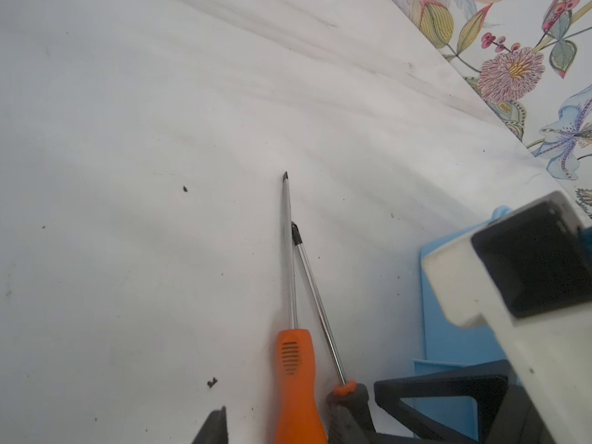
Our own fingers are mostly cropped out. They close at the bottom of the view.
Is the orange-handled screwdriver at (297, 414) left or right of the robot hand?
right
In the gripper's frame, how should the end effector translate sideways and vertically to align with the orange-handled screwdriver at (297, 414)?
right: 0.010 meters, then down: 0.051 meters
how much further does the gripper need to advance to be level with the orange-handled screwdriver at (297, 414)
about 0.044 meters
